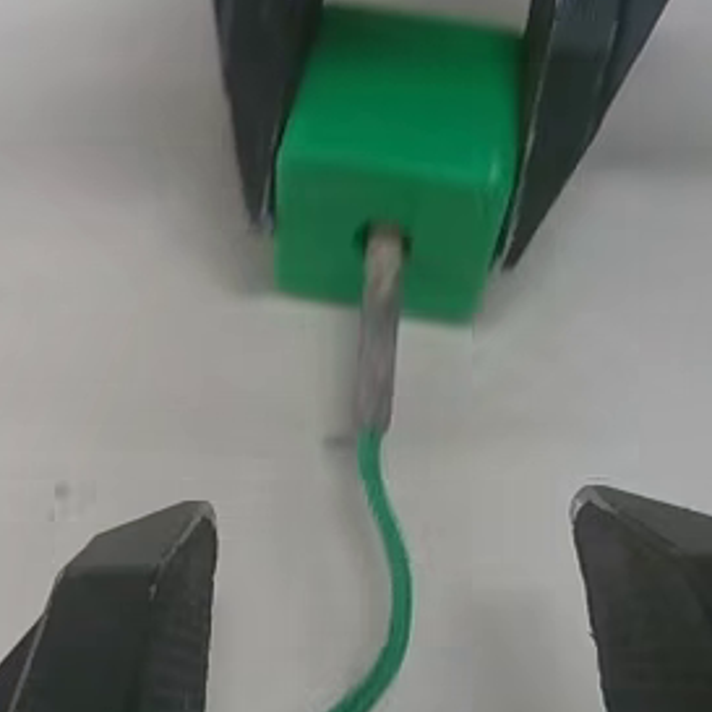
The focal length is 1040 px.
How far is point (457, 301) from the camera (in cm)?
13.6
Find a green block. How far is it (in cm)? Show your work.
Location: (400, 136)
Opposite edges: (283, 143), (512, 181)
Size in pixels = √((512 − 283)² + (181 − 143)²) = 232 px
Physical size ≈ 2.8 cm
Distance = focal length × physical size / size in pixels = 1040 × 2.8 / 232 = 12.6 cm
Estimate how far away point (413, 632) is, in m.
0.115
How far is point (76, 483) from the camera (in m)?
0.125
